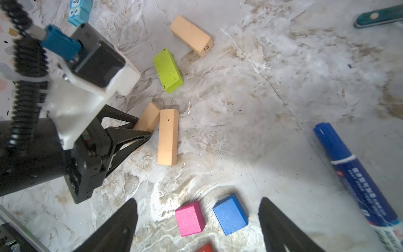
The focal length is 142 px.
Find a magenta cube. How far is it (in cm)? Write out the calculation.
Pixel: (189, 217)
Edges: (177, 222), (203, 215)
Size in the image = sqrt((203 - 177)^2 + (222 - 215)^2) = 27 px
True size: about 3.3 cm
Distance = focal length * true size / size in the image = 142 * 3.3 / 27 = 17.4 cm
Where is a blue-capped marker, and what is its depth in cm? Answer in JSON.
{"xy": [357, 174], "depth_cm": 12.3}
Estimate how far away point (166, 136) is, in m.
0.202
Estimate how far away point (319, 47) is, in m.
0.160
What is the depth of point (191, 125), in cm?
20.6
